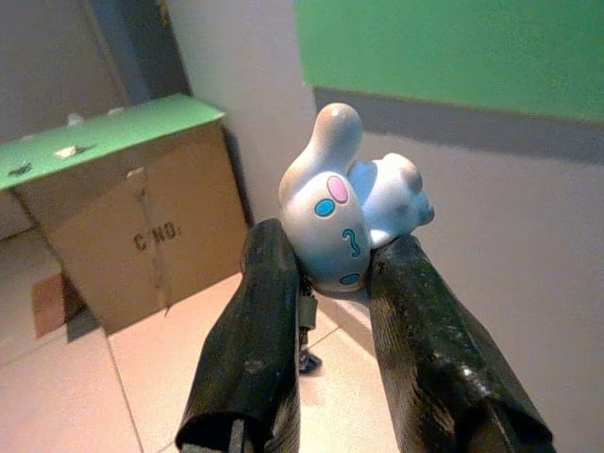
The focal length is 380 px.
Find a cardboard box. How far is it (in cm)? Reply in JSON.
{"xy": [142, 221], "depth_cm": 96.2}
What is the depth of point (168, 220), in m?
0.99
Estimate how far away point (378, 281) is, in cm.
8.3
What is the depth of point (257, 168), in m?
0.99
